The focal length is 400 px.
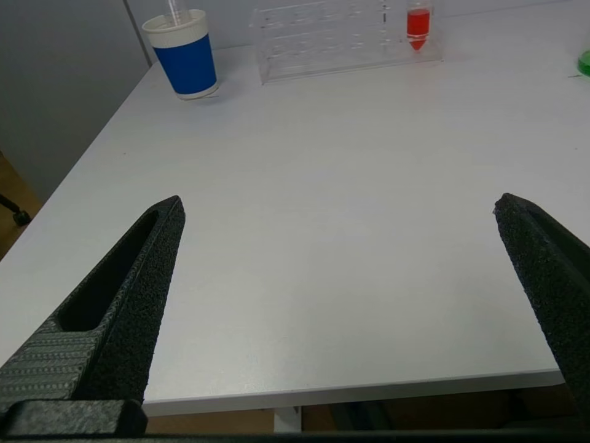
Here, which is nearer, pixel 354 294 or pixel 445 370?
pixel 445 370

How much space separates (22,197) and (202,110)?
201.1 cm

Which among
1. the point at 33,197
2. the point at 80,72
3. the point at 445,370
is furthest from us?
the point at 33,197

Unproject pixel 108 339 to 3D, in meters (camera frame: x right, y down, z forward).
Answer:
(-0.035, 0.022, 0.077)

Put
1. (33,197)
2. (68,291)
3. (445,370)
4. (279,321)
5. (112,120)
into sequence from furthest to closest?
(33,197)
(112,120)
(68,291)
(279,321)
(445,370)

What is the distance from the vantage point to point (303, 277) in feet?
0.910

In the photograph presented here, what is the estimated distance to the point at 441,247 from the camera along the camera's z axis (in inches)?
10.79

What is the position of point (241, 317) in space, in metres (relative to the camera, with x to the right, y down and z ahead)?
(-0.035, 0.062, 0.262)

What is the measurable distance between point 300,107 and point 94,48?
51.4 cm

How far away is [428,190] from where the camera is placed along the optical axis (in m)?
0.321

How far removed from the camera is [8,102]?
0.853 m

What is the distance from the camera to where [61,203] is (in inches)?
15.71

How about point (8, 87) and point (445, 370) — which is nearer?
point (445, 370)

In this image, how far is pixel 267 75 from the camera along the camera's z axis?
1.792ft

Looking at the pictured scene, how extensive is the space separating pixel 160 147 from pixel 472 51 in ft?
1.368

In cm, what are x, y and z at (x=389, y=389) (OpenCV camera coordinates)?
(5.2, 9.1, 21.4)

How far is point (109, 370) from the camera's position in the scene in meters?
0.077

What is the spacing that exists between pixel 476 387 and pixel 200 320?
0.172 m

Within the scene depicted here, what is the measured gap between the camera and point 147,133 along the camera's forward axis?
0.484 meters

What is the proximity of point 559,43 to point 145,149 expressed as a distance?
0.532 m

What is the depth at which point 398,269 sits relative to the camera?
26.7 cm

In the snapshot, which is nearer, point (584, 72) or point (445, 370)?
point (445, 370)

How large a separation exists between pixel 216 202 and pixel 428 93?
0.890ft
